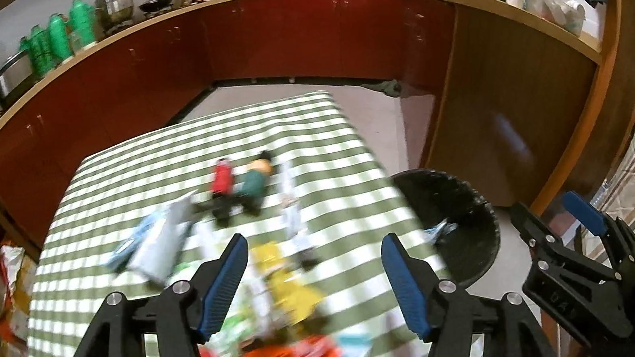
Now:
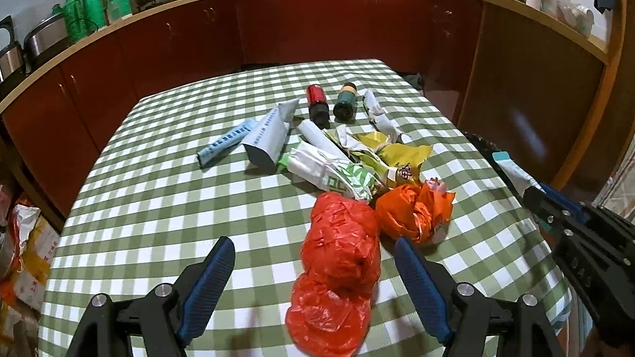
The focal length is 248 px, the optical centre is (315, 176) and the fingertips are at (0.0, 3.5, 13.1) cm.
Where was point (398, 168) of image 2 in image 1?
[283, 311]
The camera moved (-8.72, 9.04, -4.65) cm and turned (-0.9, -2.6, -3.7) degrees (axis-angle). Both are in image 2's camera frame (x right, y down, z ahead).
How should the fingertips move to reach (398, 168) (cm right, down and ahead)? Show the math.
In image 1: (283, 311)
Lens distortion: too large to triangulate
Depth ≈ 18.3 cm
Right of the camera ≈ 6.4 cm
Down from the camera ≈ -0.6 cm
From the fingertips = (right, down, depth) - fingertips = (6.4, -0.6, 18.3) - (0.0, 3.5, 13.1) = (6.4, -4.1, 5.2) cm
Would the fingertips close on that exact spot? no
